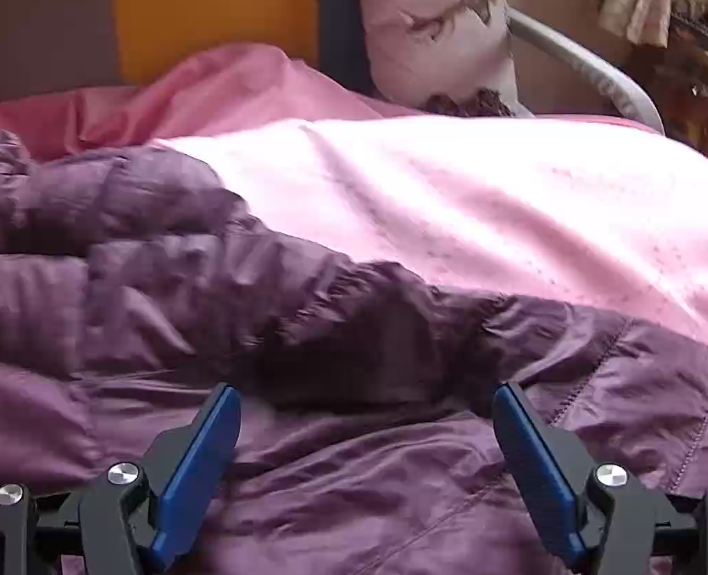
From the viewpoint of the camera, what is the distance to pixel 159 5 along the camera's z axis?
580mm

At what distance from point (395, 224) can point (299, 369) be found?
0.090 meters

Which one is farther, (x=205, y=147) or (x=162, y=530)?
(x=205, y=147)

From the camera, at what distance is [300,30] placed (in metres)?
0.681

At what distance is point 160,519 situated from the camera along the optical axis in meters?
0.065

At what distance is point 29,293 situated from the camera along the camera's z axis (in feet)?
0.441

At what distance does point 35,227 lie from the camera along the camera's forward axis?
15.5 centimetres

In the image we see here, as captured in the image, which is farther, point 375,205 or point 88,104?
point 88,104

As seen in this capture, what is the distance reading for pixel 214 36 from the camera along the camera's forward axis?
64.4 centimetres

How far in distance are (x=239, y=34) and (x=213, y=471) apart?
2.521ft

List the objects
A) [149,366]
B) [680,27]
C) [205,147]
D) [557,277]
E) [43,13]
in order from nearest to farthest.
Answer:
[149,366] < [557,277] < [205,147] < [43,13] < [680,27]

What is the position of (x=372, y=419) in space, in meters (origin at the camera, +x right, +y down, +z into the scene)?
(0.006, 0.044, 0.140)

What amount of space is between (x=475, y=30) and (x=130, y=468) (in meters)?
0.790

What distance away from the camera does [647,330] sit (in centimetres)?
14.6

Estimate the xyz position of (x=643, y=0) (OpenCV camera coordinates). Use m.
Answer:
(0.813, -0.810, 0.798)

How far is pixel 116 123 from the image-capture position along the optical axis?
1.935 ft

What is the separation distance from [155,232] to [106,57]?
2.255 ft

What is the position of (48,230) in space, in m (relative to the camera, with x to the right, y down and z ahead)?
(-0.135, -0.025, 0.154)

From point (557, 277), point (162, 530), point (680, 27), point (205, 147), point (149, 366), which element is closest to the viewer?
point (162, 530)

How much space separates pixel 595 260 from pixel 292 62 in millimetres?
643

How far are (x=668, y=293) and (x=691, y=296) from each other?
0.060ft

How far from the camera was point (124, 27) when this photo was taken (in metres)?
0.582
